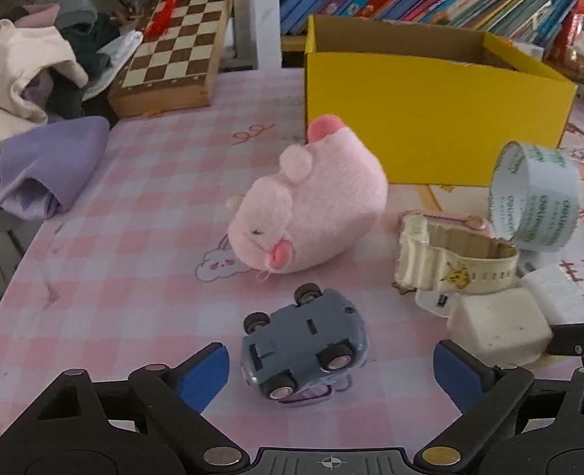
How far into the scene is point (372, 265), counting from the camera?
Answer: 9.9 inches.
distance from point (342, 324) to point (118, 354)?
Answer: 5.6 inches.
Which of these two is further from the camera: point (331, 121), point (86, 130)?
Answer: Point (86, 130).
Which sits further from the lens, point (233, 244) or point (123, 263)?
Answer: Point (123, 263).
point (118, 354) further from lens than point (342, 324)
Answer: Yes.
How much distance lies between point (233, 244) and point (123, 263), point to point?
Answer: 4.1 inches.
Determine the distance from point (372, 265) to point (86, 130).
Answer: 12.6 inches.
